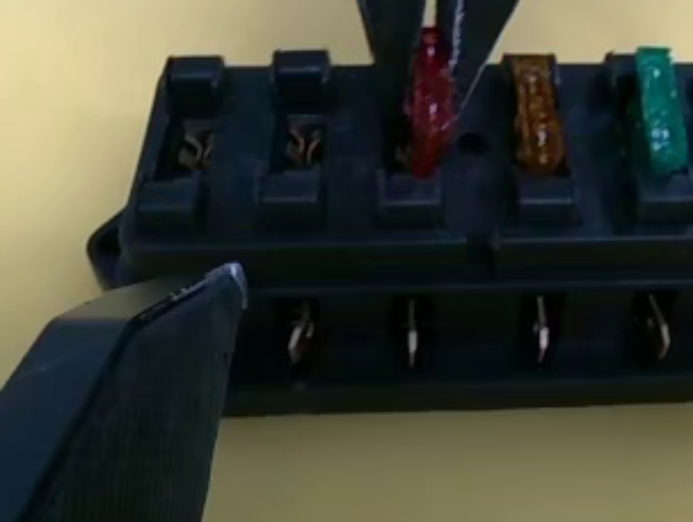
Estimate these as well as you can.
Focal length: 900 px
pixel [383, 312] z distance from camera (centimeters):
12.2
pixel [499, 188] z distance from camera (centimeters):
11.9
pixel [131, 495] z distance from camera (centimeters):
7.5
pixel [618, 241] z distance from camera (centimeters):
11.3
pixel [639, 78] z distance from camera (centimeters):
11.9
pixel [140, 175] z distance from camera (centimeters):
12.4
